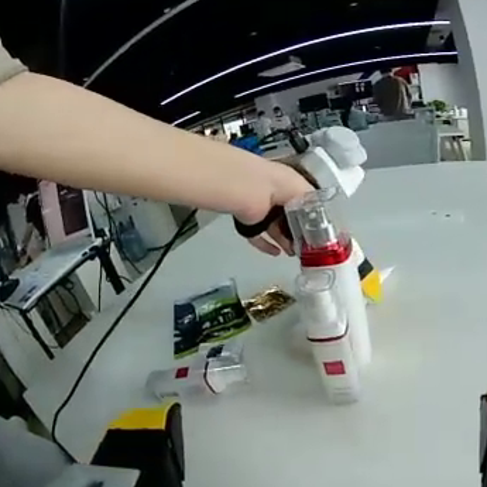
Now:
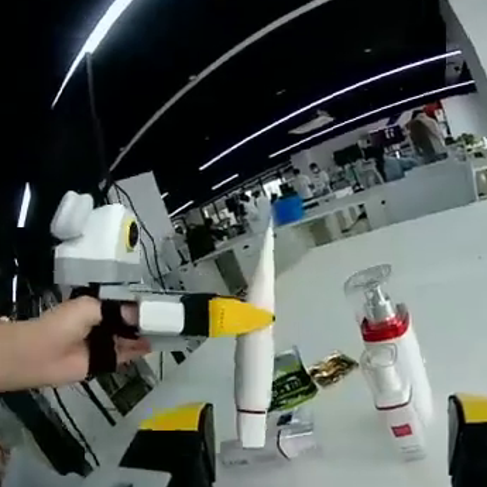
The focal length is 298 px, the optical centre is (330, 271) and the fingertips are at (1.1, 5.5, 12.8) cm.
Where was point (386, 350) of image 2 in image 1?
[322, 274]
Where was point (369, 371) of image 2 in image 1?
[303, 298]
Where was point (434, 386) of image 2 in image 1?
[372, 328]
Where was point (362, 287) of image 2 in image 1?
[306, 206]
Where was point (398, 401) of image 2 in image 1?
[332, 333]
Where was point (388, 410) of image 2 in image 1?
[321, 342]
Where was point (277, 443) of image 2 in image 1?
[204, 376]
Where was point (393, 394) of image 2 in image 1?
[327, 325]
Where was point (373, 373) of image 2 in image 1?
[307, 299]
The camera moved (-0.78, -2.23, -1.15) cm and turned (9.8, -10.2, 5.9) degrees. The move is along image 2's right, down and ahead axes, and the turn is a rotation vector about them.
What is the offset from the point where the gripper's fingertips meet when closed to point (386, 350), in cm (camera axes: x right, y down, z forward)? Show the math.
In image 1: (322, 274)
Lens distortion: too large to triangulate
Depth by eye ~ 20.8 cm
Right of the camera ~ 4.0 cm
Down from the camera ~ 5.8 cm
Offset = (right, down, depth) - fingertips = (4.0, 5.8, 20.8) - (1.1, 5.5, 12.8) = (2.9, 0.3, 8.0) cm
Would the fingertips close on that exact spot? no
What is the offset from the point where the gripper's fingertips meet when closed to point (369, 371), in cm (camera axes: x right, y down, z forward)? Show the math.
In image 1: (303, 298)
Lens distortion: too large to triangulate
Depth by eye ~ 20.4 cm
Right of the camera ~ 2.7 cm
Down from the camera ~ 7.2 cm
Offset = (right, down, depth) - fingertips = (2.7, 7.2, 20.4) - (1.1, 5.5, 12.8) = (1.6, 1.7, 7.6) cm
Would the fingertips close on that exact spot? no
